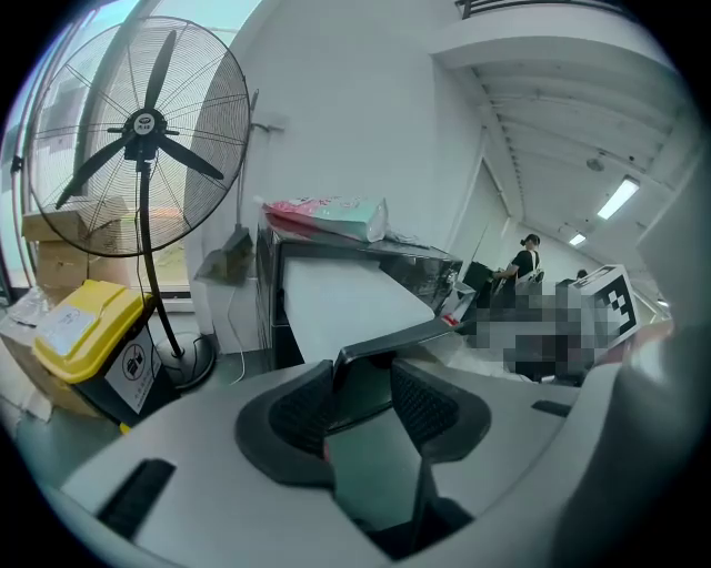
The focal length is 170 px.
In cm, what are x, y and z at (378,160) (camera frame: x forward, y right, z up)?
(92.1, 13.8, 76.1)

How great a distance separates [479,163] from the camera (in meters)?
1.465

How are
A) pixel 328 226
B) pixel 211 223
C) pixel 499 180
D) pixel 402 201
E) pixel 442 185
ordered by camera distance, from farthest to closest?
pixel 499 180, pixel 442 185, pixel 402 201, pixel 211 223, pixel 328 226

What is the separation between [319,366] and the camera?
8.2 centimetres

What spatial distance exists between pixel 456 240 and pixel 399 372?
2518 mm

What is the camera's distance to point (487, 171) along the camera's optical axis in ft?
6.048

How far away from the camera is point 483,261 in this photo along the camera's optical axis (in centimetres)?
334.9

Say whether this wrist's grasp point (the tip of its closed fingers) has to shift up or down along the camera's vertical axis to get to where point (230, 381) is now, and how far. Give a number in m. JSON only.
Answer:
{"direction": "down", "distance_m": 0.450}

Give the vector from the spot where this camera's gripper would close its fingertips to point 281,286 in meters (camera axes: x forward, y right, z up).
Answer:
(0.111, -0.111, 0.045)

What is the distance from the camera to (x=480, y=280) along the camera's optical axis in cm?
214.5

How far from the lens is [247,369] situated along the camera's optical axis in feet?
2.467

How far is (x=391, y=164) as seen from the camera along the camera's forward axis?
98.3 cm

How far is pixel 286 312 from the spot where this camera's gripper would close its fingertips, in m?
0.152

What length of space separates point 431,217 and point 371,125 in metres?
0.986

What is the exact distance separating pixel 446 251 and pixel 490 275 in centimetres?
90.2

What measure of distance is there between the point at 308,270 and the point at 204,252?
791 millimetres

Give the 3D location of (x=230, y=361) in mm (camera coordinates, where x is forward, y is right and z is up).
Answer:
(745, -692, -445)

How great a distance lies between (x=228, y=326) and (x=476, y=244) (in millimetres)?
3563

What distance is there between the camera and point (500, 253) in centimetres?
392.6

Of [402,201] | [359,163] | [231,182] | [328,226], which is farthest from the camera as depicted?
[402,201]

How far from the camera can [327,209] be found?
10.74 inches

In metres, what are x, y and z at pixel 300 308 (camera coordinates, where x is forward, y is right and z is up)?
(0.145, -0.050, -0.026)

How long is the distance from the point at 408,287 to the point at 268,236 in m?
0.291

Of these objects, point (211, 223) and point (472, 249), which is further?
point (472, 249)

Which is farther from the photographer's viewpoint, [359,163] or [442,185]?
[442,185]

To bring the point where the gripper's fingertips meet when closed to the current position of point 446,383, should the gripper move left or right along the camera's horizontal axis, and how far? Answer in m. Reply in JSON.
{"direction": "right", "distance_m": 0.030}
